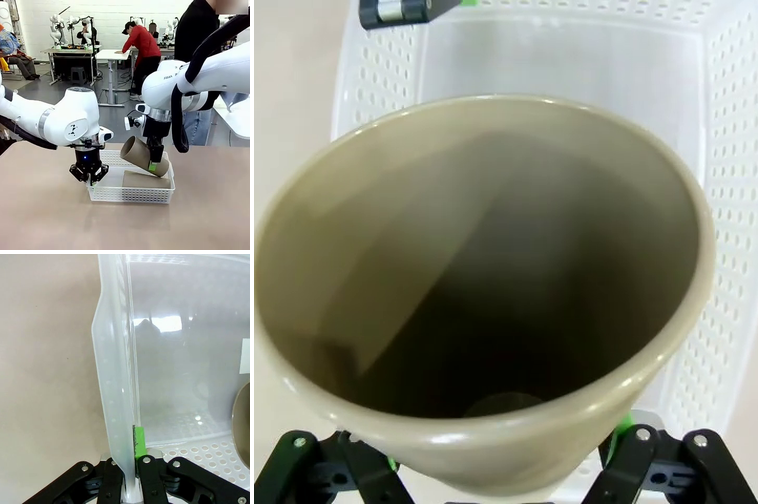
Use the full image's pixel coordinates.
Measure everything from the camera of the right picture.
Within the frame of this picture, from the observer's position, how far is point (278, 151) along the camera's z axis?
0.255 meters

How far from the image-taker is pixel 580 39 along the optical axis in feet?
0.696

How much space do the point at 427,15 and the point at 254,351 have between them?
12.56 inches

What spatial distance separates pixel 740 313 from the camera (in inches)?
6.07

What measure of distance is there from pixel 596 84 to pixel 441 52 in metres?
0.103

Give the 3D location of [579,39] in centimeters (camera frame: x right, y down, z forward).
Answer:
(4.6, -13.4, 21.2)

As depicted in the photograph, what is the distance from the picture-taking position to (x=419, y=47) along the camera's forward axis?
0.741 feet

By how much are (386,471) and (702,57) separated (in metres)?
0.268

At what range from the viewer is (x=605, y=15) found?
20.7cm

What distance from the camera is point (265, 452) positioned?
312mm

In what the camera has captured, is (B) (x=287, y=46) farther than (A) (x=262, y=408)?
No

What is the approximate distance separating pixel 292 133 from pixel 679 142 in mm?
274

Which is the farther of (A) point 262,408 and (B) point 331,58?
(A) point 262,408

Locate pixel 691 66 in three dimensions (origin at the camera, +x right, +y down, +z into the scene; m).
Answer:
(0.118, -0.119, 0.204)

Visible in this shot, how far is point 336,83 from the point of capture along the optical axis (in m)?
0.240

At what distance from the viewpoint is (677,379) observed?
22.9 cm

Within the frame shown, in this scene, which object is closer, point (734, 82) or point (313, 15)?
point (734, 82)
